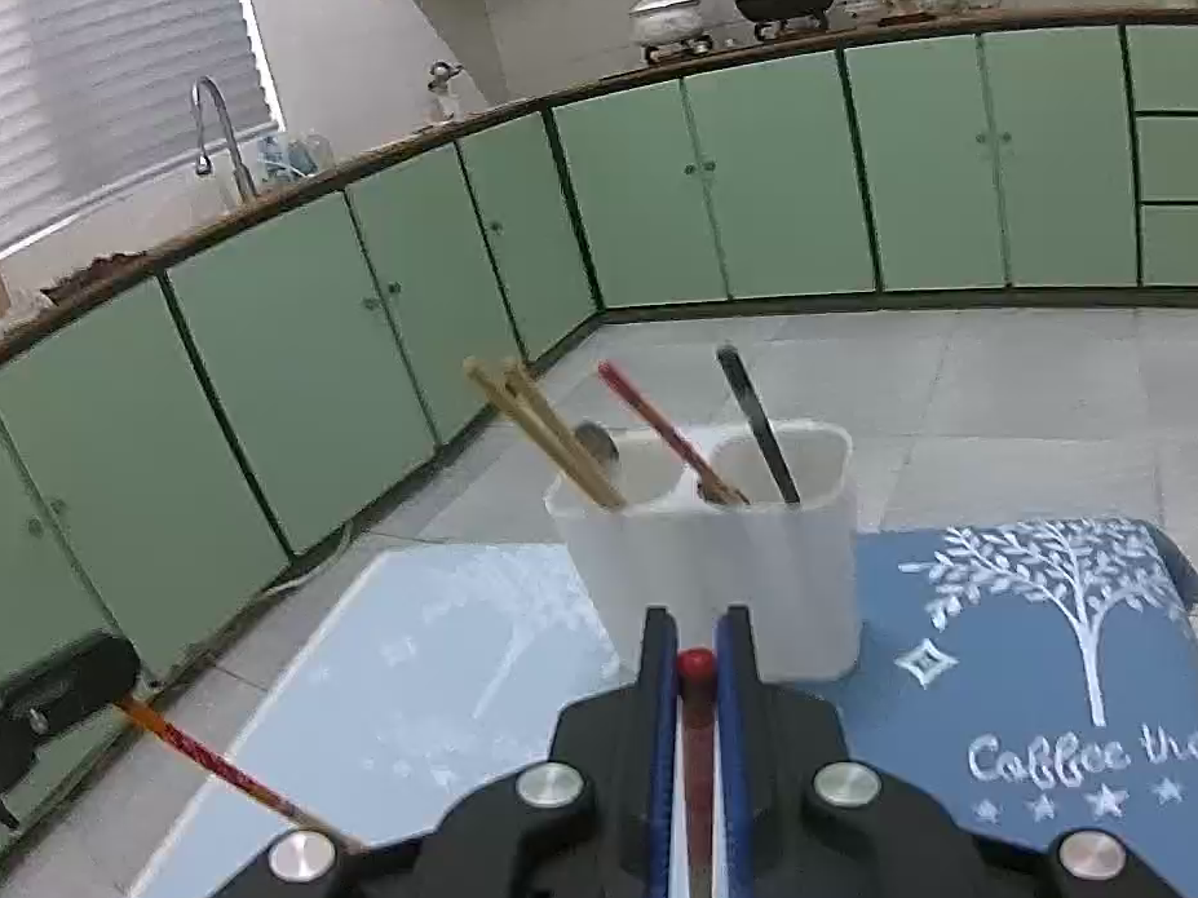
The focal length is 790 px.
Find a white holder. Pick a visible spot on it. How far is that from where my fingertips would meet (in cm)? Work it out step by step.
Where the fingertips would meet: at (701, 657), depth ≈ 12.9 cm
White holder: at (680, 553), depth ≈ 39.4 cm
Forward = object depth − fingertip depth = 39.4 − 12.9 = 26.5 cm
Right of the fingertips ≈ -0.8 cm
Down from the fingertips ≈ 2.1 cm
Total distance = √(forward² + right² + down²) = √(26.5² + (-0.8)² + 2.1²) = 26.6 cm
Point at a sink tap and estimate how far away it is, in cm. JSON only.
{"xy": [242, 180], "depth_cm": 180.1}
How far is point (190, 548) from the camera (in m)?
1.360
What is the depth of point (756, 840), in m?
0.072
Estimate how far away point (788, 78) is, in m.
1.965
